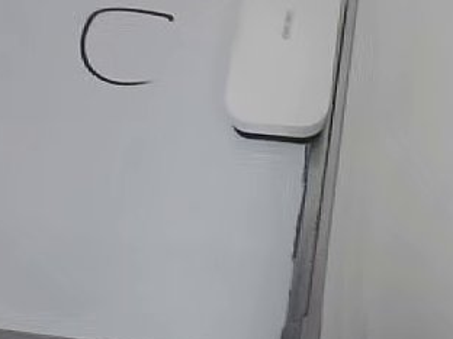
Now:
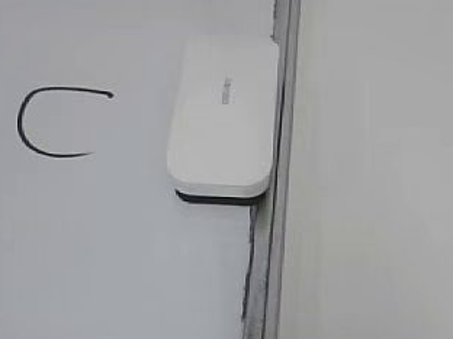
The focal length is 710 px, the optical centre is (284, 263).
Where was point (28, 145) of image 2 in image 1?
[90, 70]
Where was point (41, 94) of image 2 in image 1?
[103, 16]
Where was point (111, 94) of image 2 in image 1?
[171, 17]
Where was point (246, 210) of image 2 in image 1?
[300, 148]
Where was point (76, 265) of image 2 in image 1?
[137, 198]
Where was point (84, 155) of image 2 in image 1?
[144, 84]
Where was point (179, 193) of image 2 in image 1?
[236, 129]
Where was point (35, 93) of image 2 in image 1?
[97, 14]
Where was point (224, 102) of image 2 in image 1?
[284, 36]
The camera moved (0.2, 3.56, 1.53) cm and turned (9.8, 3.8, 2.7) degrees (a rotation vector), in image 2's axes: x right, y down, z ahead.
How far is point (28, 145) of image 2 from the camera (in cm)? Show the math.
Match in image 1: (90, 70)
Lens distortion: small
Without the rotation = (90, 70) rotated by (-9.8, -3.8, -2.7) degrees = (39, 203)
Shift in y = 203 − 145 = 58 px
Pixels from centre = 203 − 263 = -60 px
Depth = (focal length × move down − pixels from centre × move ahead) / shift = (710 × 3.56 − (-60) × 1.53) / 58 = (2527.6 − (-91.8)) / 58 = 2619.4 / 58 = 45.2 cm
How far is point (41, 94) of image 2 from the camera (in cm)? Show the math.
Match in image 1: (103, 16)
Lens distortion: small
Without the rotation = (103, 16) rotated by (-9.8, -3.8, -2.7) degrees = (52, 152)
Shift in y = 152 − 94 = 58 px
Pixels from centre = 152 − 263 = -111 px
Depth = (focal length × move down − pixels from centre × move ahead) / shift = (710 × 3.56 − (-111) × 1.53) / 58 = (2527.6 − (-169.83)) / 58 = 2697.43 / 58 = 46.5 cm
